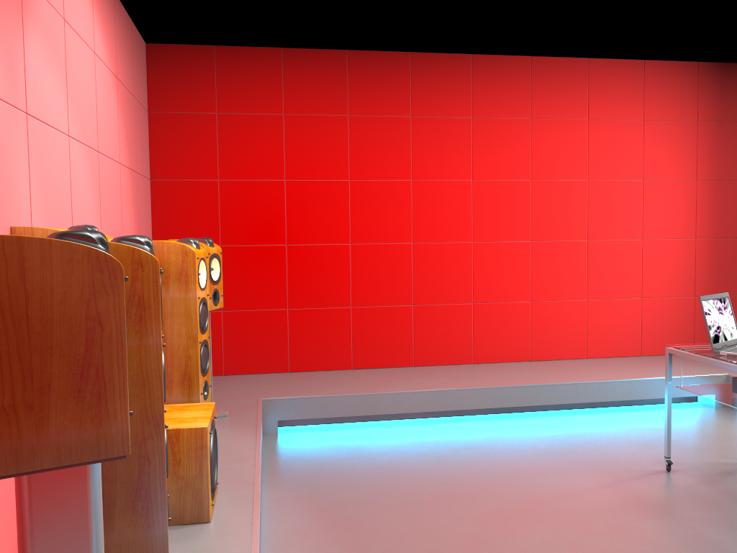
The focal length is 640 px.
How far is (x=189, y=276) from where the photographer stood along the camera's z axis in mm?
3035

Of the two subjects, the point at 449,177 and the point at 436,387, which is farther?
the point at 449,177

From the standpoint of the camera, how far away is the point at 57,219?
8.57 ft

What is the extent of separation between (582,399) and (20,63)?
3937 mm

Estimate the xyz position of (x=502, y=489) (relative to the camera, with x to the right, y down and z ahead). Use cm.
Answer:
(68, 109, 325)

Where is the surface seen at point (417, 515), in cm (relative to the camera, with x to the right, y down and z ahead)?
(23, 111, 297)

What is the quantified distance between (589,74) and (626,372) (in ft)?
7.99

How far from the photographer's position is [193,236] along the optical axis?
15.8 ft

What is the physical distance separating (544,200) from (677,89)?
59.5 inches

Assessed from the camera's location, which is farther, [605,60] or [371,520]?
[605,60]

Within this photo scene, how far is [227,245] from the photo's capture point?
4873 mm

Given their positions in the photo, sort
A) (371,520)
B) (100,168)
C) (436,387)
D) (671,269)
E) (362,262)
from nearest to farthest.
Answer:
(371,520) < (100,168) < (436,387) < (362,262) < (671,269)

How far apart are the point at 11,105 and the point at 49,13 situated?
2.06ft

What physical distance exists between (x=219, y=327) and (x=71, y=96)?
239 centimetres

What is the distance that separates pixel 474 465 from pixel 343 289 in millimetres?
1898

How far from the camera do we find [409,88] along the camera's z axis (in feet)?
16.5

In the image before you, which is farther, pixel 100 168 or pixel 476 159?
pixel 476 159

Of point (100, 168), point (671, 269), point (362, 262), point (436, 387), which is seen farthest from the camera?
point (671, 269)

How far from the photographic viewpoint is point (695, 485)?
327cm

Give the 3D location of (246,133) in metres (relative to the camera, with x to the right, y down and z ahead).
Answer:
(-0.93, -1.09, 4.85)

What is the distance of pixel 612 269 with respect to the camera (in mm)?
5391

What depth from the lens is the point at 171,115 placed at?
15.6 ft

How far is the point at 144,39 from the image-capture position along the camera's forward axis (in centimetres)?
471
